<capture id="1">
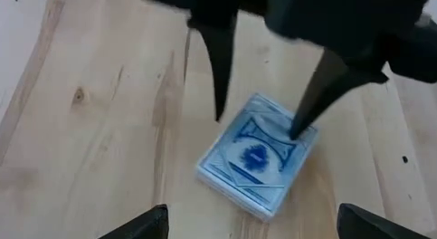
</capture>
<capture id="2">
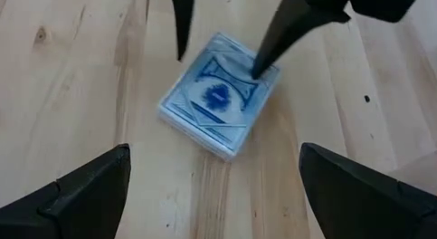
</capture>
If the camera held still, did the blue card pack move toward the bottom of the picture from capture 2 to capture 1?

Yes

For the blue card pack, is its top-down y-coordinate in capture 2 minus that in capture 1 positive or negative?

Negative

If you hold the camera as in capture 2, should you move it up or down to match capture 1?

Up

